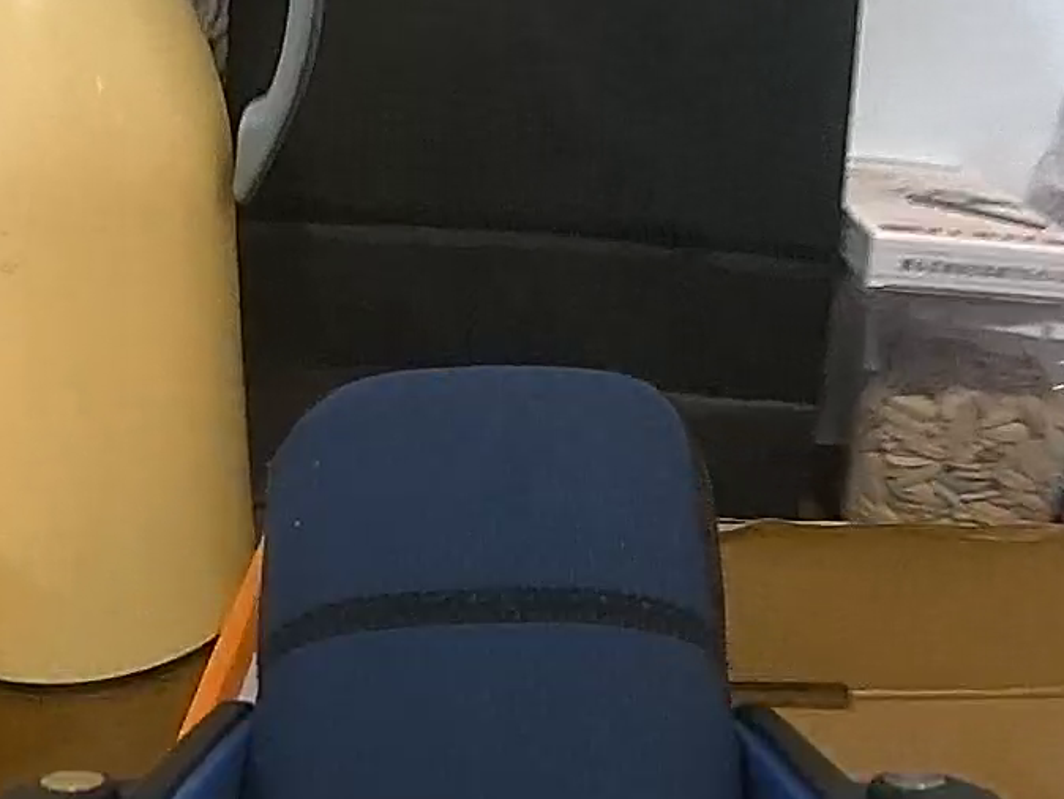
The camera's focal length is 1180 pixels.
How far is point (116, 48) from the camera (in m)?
0.334
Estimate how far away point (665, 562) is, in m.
0.134
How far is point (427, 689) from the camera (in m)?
0.124
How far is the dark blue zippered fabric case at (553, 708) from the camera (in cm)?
12.9
